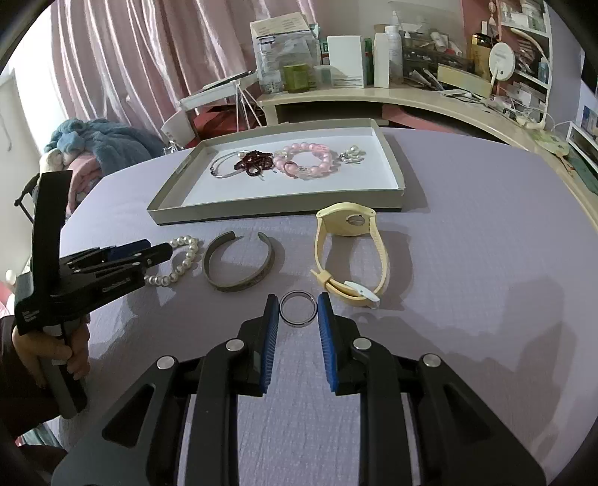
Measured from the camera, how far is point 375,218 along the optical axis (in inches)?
6.54

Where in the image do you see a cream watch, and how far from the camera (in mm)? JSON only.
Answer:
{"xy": [350, 254], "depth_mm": 188}

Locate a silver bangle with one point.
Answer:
[224,165]

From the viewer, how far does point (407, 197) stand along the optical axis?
8.73 inches

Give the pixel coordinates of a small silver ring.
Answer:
[298, 309]

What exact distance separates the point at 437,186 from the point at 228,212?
237mm

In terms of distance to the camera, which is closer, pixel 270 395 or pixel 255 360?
pixel 255 360

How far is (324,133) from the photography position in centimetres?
33.1

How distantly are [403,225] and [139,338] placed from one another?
268 mm

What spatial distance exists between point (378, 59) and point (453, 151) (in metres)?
0.495

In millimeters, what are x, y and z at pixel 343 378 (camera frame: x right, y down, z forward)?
(14, 42, 62)

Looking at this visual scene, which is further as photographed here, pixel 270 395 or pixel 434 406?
pixel 270 395

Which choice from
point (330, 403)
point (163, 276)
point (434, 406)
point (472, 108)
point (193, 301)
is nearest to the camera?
point (434, 406)

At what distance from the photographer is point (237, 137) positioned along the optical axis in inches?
13.85

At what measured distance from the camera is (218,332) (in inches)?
6.29

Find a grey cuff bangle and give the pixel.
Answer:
[239,265]

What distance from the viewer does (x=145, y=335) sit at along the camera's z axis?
163 mm

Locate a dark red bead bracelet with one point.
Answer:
(254, 161)

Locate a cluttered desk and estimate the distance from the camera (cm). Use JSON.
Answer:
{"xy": [374, 94], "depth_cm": 54.6}

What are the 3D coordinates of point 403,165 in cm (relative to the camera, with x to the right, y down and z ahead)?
(13.4, -9.8, 26.1)

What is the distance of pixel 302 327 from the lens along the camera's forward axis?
15.0 centimetres

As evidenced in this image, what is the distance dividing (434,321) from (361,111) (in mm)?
702

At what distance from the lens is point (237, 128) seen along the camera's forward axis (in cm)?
61.9
